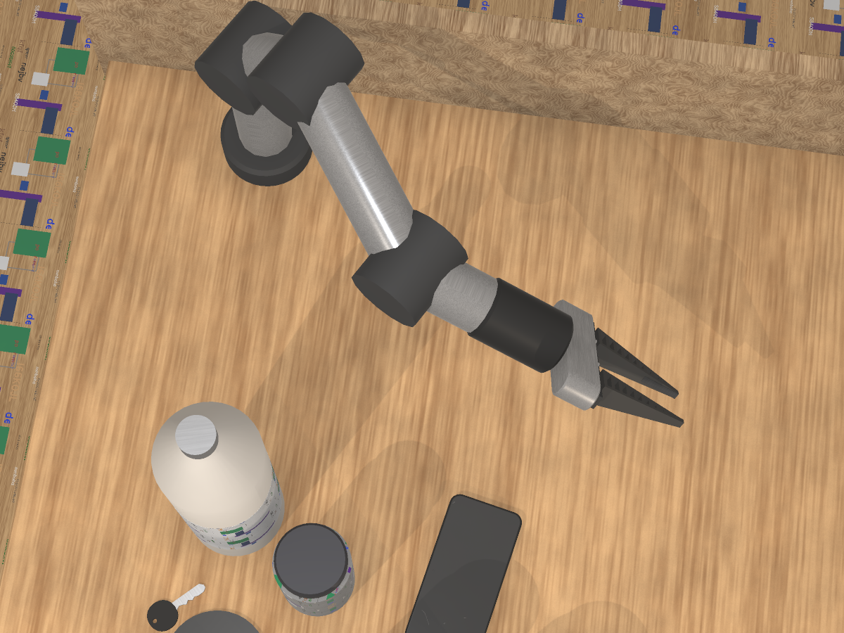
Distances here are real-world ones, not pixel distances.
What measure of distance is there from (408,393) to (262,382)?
13.7cm

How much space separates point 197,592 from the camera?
146.4 centimetres

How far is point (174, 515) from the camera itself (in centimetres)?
148.6

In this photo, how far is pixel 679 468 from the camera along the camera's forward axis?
150.5cm

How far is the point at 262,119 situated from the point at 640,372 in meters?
0.41

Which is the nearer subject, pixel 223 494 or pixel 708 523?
pixel 223 494

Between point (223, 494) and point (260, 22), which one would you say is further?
point (260, 22)

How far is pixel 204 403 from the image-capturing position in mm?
1274

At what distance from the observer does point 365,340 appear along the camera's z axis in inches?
60.47

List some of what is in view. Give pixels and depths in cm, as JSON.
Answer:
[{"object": "bottle", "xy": [219, 477], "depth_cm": 122.8}, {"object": "key", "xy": [169, 610], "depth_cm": 145.9}]

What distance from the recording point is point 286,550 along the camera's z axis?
1348 millimetres

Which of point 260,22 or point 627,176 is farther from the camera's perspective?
point 627,176

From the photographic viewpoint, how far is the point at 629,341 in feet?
5.05

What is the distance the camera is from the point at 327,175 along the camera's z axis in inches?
52.61

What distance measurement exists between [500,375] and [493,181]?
0.638 feet

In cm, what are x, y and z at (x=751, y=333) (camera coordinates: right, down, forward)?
(31.2, 1.6, 154.3)

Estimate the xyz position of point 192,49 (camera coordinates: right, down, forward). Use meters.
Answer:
(-0.221, -0.257, 1.564)

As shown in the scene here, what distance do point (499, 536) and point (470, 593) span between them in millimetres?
58
